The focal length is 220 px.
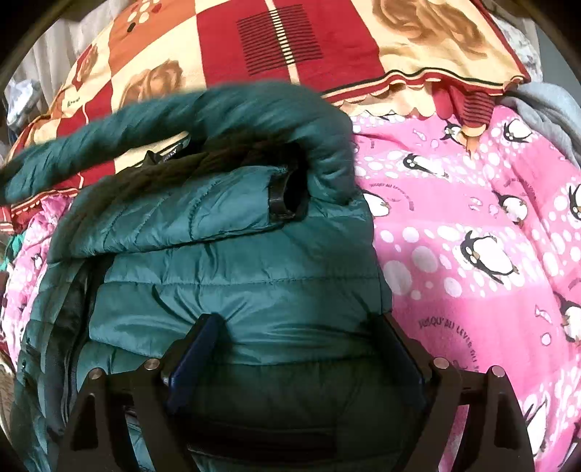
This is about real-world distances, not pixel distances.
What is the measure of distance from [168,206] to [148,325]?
8.0 cm

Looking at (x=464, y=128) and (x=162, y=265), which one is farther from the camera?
(x=464, y=128)

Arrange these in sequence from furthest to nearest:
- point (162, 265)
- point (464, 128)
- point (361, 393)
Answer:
point (464, 128) → point (162, 265) → point (361, 393)

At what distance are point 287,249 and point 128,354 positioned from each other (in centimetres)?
11.1

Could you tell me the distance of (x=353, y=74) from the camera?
23.1 cm

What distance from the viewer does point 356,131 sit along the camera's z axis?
26.4 centimetres

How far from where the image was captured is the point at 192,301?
0.353 ft

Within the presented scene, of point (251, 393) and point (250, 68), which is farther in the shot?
point (250, 68)

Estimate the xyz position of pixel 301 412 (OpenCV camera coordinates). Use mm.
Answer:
(4, 61, 73)

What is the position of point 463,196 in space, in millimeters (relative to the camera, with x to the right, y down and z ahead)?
(172, -62, 173)

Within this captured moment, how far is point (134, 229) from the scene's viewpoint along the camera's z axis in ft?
0.43

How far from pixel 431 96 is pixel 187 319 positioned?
377 millimetres

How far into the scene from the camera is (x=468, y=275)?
0.12 metres

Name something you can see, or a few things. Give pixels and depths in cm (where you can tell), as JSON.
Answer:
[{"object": "black cuff", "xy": [281, 198]}, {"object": "pink penguin blanket", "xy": [472, 232], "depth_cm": 14.0}, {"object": "teal quilted puffer jacket", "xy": [232, 276], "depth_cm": 11.6}]

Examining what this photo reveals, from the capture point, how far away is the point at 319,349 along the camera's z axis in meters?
0.09

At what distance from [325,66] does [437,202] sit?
24.7cm

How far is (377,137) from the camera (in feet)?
0.85

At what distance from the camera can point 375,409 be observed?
0.07m
